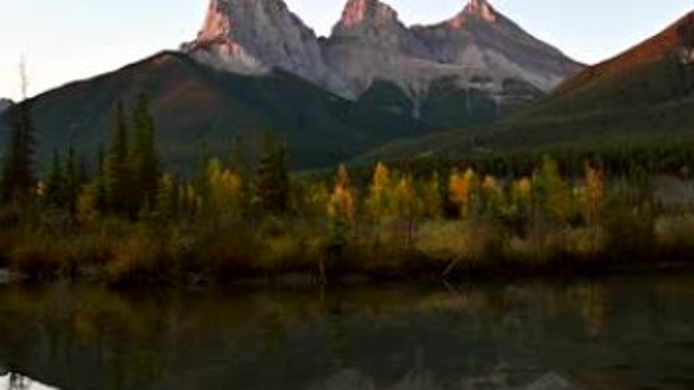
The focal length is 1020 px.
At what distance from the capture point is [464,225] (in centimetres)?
7007

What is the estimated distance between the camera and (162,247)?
59114 millimetres

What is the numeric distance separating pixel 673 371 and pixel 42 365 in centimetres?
1818

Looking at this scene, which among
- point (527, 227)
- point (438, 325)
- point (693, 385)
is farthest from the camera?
point (527, 227)

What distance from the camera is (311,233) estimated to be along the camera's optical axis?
64.7 meters

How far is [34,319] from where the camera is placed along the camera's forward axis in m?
40.9

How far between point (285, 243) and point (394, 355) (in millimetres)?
29512

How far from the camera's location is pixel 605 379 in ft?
88.7

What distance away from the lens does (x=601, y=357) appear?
3067 centimetres

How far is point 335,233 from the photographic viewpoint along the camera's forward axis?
203 feet

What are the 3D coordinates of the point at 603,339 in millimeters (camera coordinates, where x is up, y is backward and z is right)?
(-4898, -34323, 8710)

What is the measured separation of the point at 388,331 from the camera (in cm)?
3746

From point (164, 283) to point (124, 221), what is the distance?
1842 centimetres

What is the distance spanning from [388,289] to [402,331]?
702 inches

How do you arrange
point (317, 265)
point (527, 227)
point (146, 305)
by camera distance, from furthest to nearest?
point (527, 227) > point (317, 265) > point (146, 305)

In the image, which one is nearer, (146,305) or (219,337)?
(219,337)

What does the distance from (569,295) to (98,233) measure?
32.1 meters

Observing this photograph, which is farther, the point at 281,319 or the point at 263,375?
the point at 281,319

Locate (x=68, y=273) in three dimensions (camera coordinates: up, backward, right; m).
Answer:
(-4.70, -62.53, -16.63)

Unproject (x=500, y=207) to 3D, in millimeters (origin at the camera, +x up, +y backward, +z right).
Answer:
(-979, -76345, 11532)

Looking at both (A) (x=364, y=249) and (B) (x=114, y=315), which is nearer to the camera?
(B) (x=114, y=315)

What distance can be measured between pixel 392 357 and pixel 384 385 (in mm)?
4315

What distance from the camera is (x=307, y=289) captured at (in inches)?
2199
